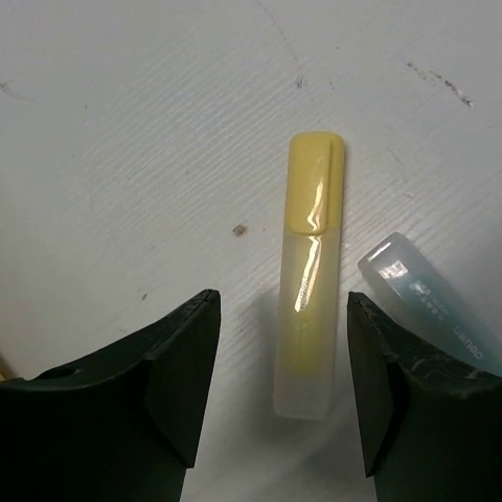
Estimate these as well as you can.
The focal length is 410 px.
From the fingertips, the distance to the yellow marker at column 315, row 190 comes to 0.05 meters.
